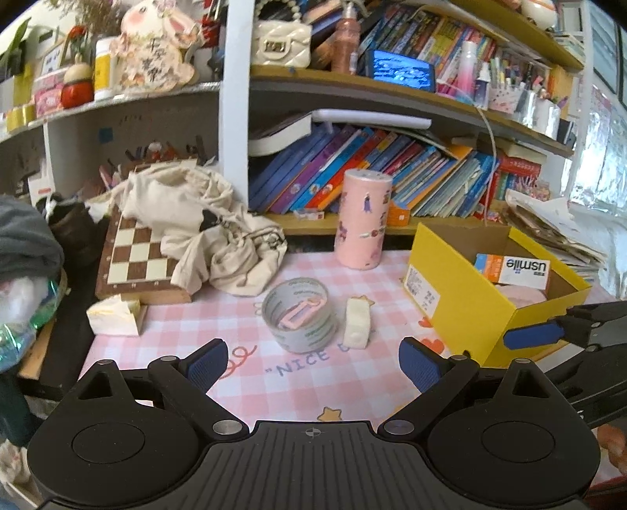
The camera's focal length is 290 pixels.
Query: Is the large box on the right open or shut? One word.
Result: Open
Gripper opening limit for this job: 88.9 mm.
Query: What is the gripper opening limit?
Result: 88.9 mm
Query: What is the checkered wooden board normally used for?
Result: It is normally used for playing chess or checkers.
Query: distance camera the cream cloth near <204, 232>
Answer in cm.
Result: 38.6 cm
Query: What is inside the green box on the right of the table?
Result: The box is yellow, not green; it holds a small carton.
